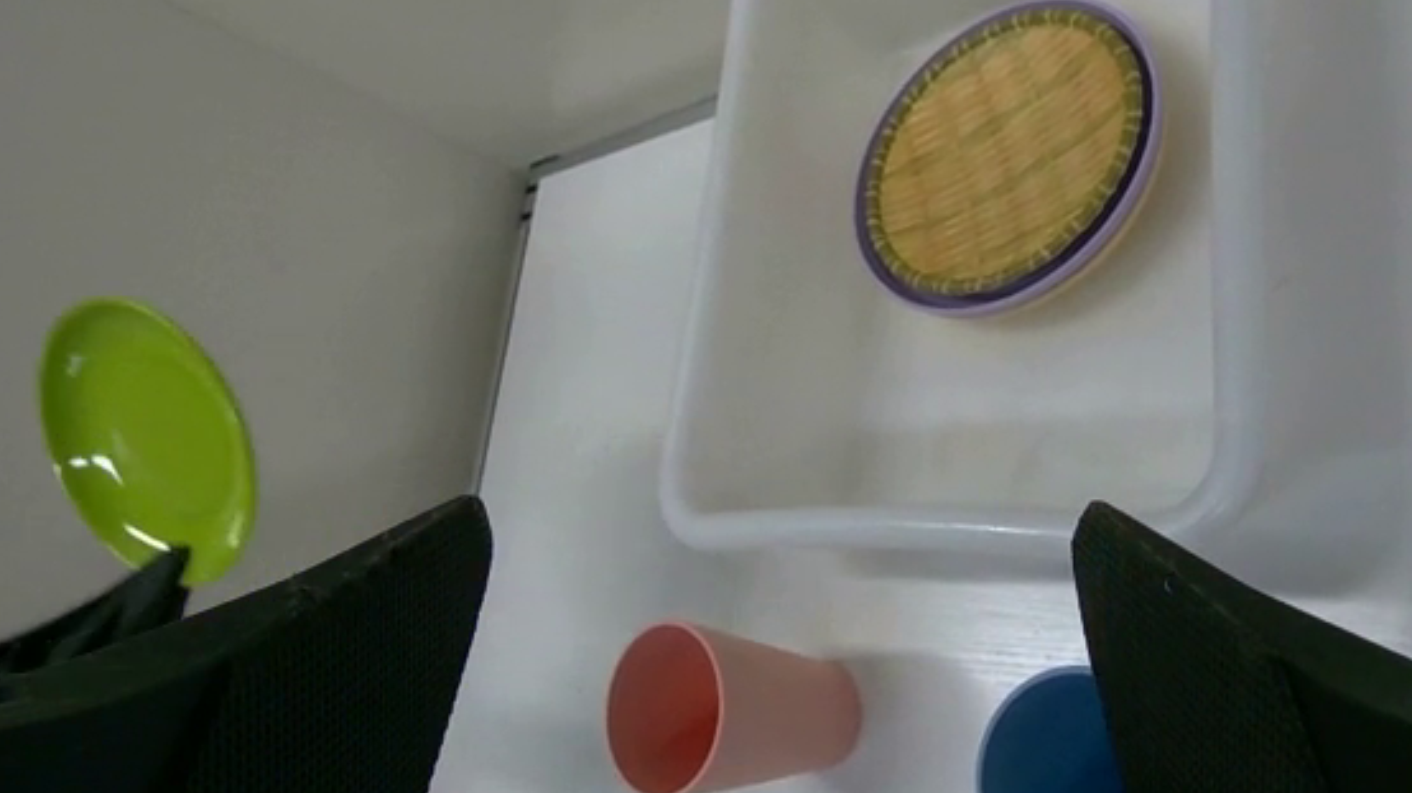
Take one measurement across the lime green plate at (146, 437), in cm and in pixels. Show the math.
Actual size ≈ 15.2 cm
Opposite edges: (80, 304), (218, 580)
Apparent size = √((218 - 80)² + (580 - 304)²) = 309 px
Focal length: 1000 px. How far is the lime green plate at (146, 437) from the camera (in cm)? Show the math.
Depth = focal length × actual size / apparent size = 1000 × 15.2 / 309 = 49.2 cm
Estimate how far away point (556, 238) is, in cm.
91.5
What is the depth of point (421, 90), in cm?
87.6
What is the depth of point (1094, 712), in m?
0.392
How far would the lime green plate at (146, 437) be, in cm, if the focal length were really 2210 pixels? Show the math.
Depth = focal length × actual size / apparent size = 2210 × 15.2 / 309 = 108.7 cm
